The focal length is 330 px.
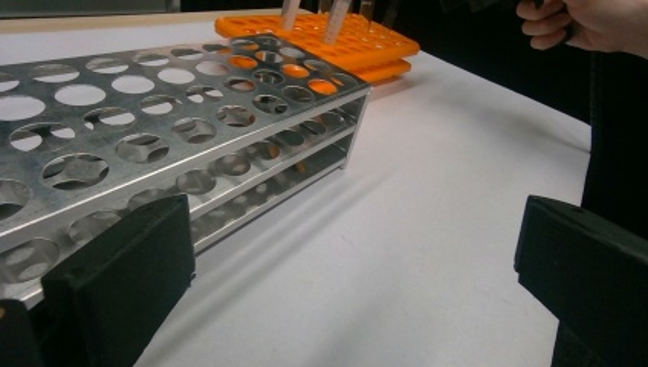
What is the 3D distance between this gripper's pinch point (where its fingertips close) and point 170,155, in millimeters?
74

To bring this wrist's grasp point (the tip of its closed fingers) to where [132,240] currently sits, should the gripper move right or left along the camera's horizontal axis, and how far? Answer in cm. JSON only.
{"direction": "left", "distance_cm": 4.5}

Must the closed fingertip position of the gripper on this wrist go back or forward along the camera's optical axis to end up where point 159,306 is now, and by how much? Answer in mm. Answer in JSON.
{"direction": "back", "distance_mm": 44}

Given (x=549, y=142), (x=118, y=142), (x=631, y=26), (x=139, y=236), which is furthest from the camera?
(x=549, y=142)

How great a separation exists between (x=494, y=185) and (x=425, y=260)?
13.9 cm

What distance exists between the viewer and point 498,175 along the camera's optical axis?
0.328 metres

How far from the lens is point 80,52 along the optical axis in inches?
12.49

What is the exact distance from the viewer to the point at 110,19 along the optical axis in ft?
1.453

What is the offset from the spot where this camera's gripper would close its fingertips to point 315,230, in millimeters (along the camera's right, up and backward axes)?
(-15, -23, -104)

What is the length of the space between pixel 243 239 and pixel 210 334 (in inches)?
2.30

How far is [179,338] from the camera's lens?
0.148 m

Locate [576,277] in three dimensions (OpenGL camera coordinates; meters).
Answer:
(0.054, -0.020, -0.070)

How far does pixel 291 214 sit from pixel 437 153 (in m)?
0.180

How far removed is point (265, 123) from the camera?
162mm

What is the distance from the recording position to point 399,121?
0.364 meters

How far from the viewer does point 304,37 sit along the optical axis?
357 millimetres

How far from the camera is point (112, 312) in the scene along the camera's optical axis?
5.6 centimetres

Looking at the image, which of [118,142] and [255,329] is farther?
[255,329]

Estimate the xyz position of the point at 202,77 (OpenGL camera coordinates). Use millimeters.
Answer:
(-66, 58, -180)

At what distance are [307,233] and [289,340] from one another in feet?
0.230

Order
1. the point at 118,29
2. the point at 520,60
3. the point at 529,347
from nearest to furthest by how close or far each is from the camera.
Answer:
1. the point at 529,347
2. the point at 118,29
3. the point at 520,60

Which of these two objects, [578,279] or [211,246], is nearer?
[578,279]

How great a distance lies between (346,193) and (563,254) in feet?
0.600

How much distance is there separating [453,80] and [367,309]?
1.425 ft

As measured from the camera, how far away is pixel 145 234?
0.213ft

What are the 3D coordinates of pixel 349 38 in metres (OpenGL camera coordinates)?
(0.030, 0.172, -0.393)

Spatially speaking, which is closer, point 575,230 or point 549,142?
point 575,230
